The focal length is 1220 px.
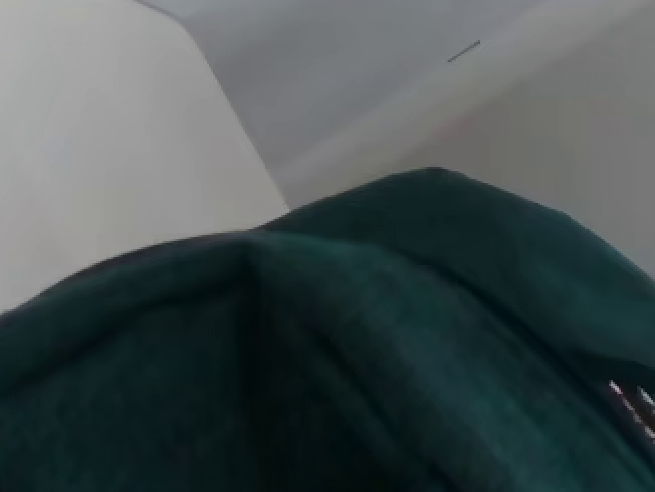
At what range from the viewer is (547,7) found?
1.367 m

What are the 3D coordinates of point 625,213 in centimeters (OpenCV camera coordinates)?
(40.3, -4.4, 166.1)

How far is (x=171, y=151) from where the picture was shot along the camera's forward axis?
2.318ft

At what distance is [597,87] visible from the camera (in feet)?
5.413

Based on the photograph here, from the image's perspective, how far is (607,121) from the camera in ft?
5.419

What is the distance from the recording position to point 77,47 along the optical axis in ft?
2.144

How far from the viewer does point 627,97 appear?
164.4cm

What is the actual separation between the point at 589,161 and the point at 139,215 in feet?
3.754

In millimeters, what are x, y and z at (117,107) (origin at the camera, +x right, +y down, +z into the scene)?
(-114, -75, 662)

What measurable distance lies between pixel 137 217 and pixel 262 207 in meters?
0.206

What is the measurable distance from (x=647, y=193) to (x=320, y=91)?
627 millimetres

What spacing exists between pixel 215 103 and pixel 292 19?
0.550 feet

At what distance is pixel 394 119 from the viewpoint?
1.498 meters

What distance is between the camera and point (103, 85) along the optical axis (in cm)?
65.8

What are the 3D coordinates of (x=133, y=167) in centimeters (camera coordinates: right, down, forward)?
(-10.1, -4.1, 63.9)

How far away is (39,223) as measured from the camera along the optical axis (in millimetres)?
511
